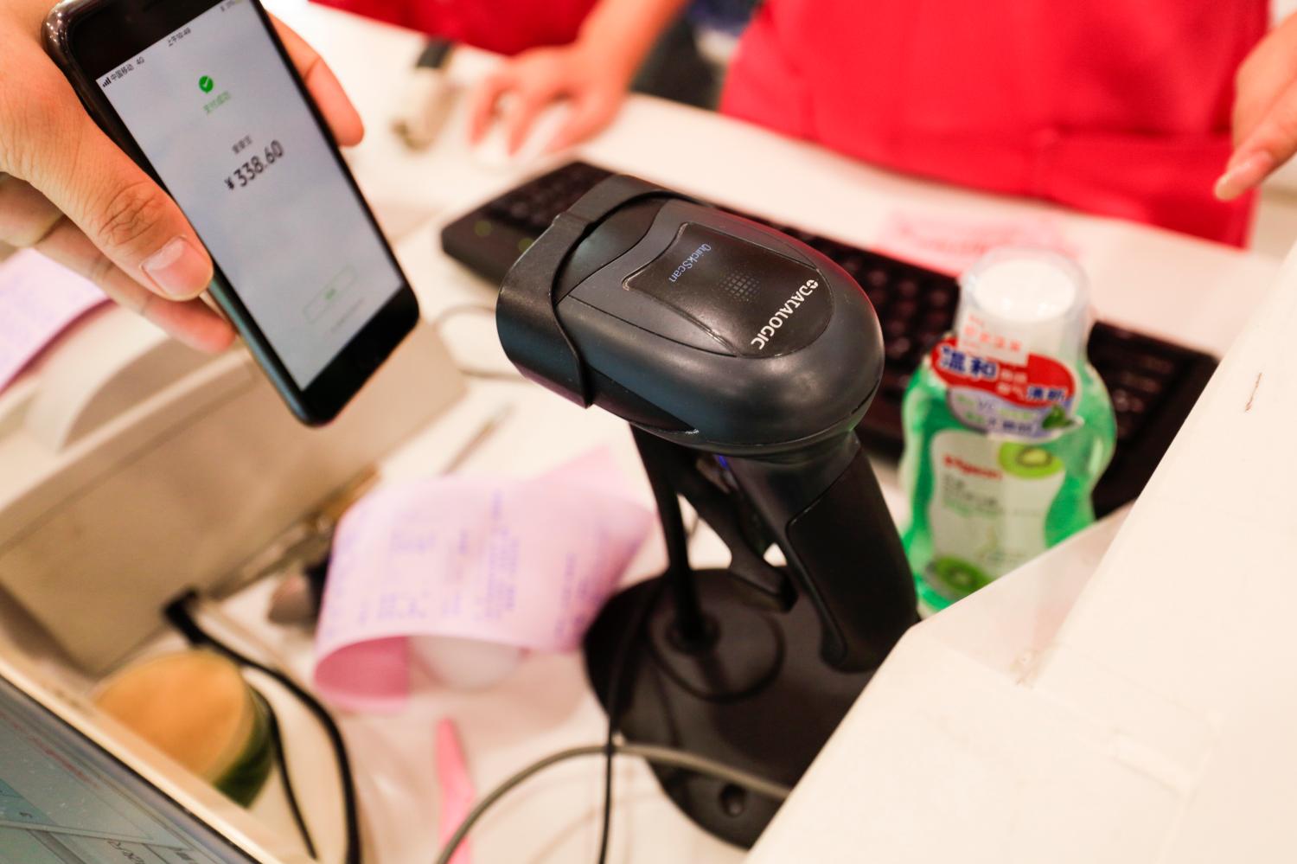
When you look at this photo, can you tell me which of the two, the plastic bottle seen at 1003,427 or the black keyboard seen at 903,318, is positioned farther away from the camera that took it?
the black keyboard
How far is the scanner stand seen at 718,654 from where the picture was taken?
420 mm
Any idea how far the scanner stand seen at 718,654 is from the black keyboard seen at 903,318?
190 mm
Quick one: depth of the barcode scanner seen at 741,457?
302 mm
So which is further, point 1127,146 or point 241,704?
point 1127,146
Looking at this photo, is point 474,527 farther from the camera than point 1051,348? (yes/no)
yes
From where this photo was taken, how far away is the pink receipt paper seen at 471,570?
427 mm
